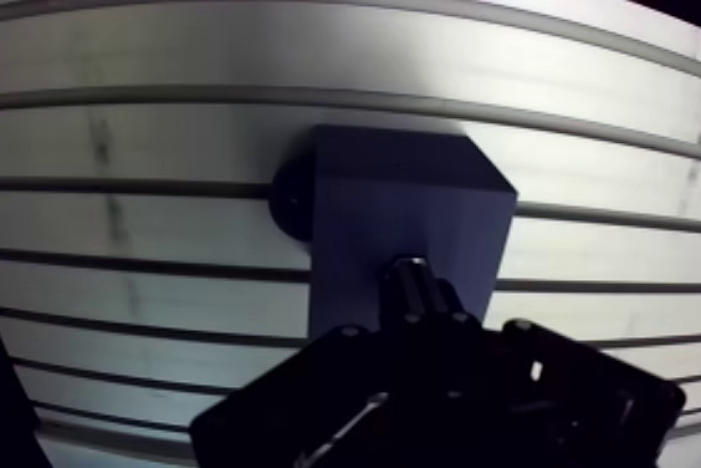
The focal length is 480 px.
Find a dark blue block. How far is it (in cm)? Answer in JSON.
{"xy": [414, 197], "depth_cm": 16.6}
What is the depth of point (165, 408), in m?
0.324
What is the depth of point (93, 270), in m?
0.265
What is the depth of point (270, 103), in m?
0.221
